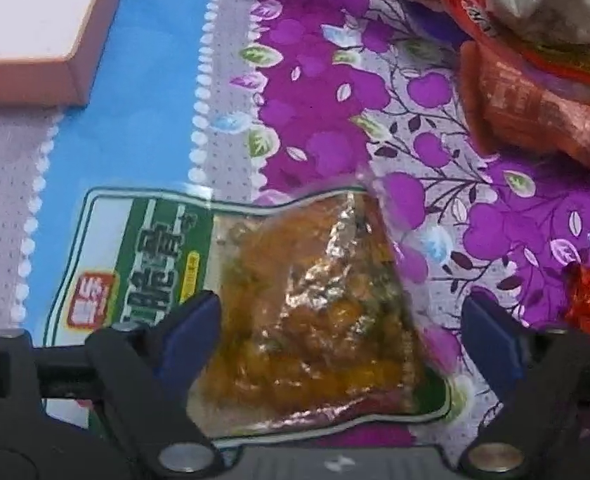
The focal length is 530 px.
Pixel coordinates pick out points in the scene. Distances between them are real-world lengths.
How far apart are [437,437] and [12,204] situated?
18.6 cm

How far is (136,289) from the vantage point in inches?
7.28

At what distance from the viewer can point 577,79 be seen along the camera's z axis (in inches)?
9.16

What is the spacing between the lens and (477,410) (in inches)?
7.03

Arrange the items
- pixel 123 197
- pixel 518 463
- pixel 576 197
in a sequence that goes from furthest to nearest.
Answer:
pixel 576 197
pixel 123 197
pixel 518 463

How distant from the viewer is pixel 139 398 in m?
0.08

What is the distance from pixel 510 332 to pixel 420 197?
0.12 metres

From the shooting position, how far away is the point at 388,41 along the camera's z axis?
0.846 feet

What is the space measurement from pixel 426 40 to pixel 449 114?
47 mm

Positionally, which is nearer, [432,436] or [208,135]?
[432,436]

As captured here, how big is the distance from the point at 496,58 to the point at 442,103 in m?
0.04

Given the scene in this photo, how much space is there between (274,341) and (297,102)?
0.12 meters

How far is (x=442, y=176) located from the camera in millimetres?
228

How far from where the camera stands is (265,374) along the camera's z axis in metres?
0.15

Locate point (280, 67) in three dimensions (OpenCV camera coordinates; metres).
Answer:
(-0.008, -0.082, 0.244)

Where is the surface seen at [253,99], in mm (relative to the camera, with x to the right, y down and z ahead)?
(-20, -63, 233)

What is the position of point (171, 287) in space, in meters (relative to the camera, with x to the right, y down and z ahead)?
(-0.045, 0.018, 0.186)

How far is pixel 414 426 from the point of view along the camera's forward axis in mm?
170

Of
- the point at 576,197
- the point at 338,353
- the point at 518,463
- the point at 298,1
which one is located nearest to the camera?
the point at 518,463

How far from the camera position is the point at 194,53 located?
24.4 centimetres

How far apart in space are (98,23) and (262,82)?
3.32 inches

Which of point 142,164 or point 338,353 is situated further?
point 142,164

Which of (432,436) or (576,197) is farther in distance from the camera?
(576,197)
